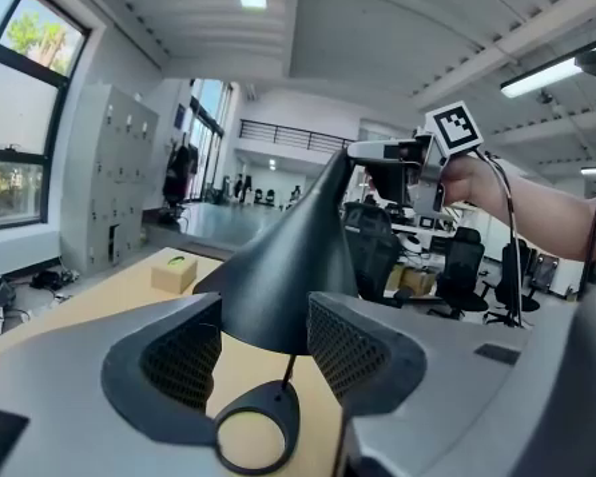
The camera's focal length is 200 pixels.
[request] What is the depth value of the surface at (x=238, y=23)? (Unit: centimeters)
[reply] 129.7 cm
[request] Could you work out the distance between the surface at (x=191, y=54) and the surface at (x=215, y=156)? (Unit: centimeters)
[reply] 270.9 cm
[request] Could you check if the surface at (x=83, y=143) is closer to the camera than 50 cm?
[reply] no
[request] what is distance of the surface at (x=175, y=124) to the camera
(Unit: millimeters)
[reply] 2881 mm
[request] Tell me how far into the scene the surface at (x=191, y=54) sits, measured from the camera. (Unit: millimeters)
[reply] 1806 mm
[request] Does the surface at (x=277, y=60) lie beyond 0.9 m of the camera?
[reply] yes
